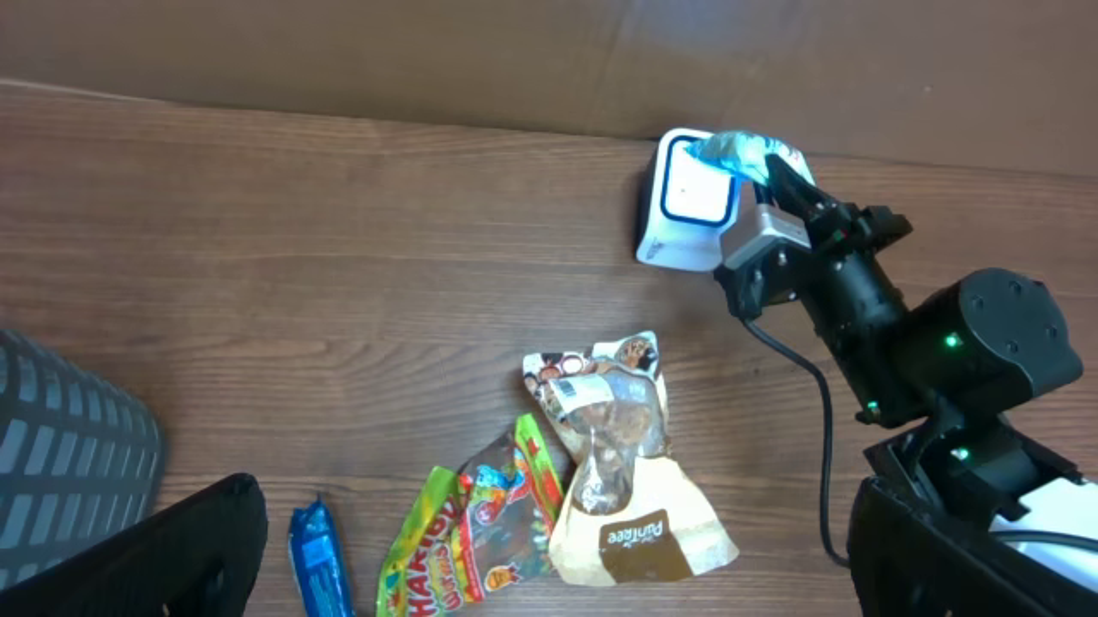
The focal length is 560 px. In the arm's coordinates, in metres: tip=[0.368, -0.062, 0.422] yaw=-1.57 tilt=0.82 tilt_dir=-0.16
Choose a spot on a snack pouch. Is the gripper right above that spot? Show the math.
Snack pouch: at (470, 545)
Going straight down, the gripper lands at: (470, 509)
Gap right in the image ≈ 0.002 m
Gap up in the image ≈ -0.027 m
Image right, in the arm's axes = (cos(yaw), sin(yaw)) = (cos(-1.57), sin(-1.57)) = (0.001, -1.000)
Image up, in the arm's axes = (-sin(yaw), cos(yaw)) = (1.000, 0.001)
Move = gap right × image right + gap up × image up = 0.002 × (0.001, -1.000) + (-0.027) × (1.000, 0.001) = (-0.027, -0.002) m
Goal = tip + move = (0.368, -0.062) + (-0.027, -0.002) = (0.341, -0.064) m
Distance to move = √((-0.027)² + (-0.002)²) = 0.027 m
Lined up (within 0.02 m)? 0.027 ≥ 0.02, so no
